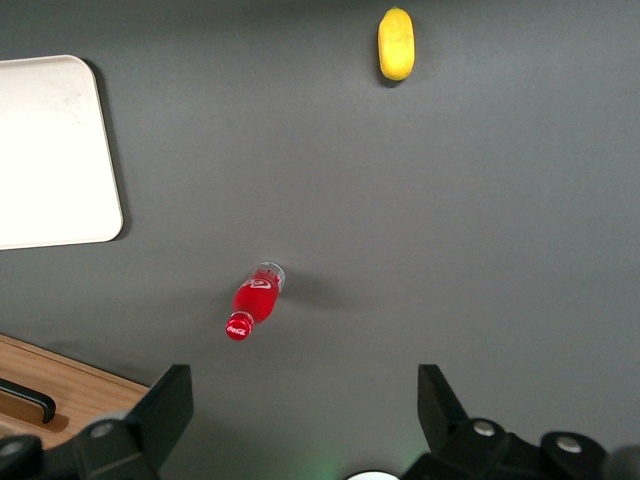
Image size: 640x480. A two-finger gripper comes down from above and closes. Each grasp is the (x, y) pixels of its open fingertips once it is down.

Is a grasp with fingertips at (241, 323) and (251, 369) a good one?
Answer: No

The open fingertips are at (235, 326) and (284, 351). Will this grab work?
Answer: No

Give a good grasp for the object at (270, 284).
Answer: [[219, 304], [269, 329]]

